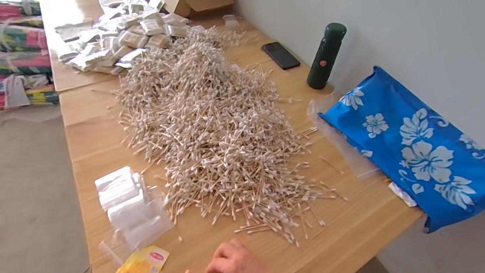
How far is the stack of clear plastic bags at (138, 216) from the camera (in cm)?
44.8
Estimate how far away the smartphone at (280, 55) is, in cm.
82.4
